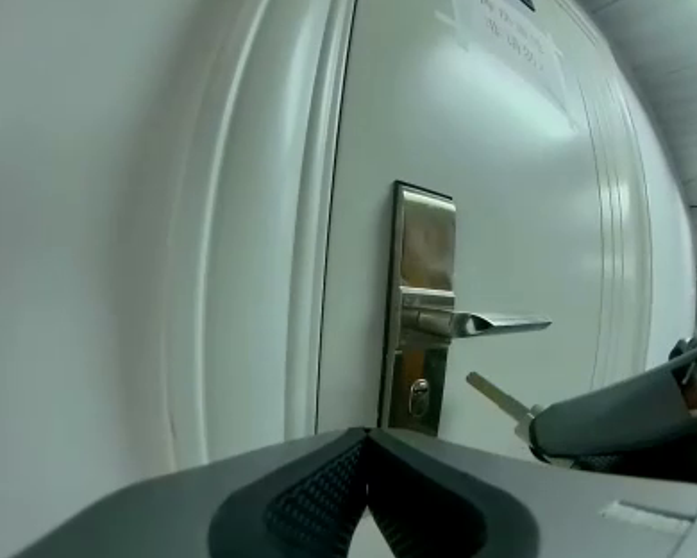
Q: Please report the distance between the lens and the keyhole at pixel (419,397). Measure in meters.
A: 0.237 meters
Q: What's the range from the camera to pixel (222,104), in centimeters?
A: 17.7 centimeters
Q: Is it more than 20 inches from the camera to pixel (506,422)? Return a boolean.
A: false
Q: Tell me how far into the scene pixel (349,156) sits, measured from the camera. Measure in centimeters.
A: 22.8 centimeters
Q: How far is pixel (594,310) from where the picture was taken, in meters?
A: 0.400 meters
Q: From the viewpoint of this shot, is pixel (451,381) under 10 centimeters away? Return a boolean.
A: false
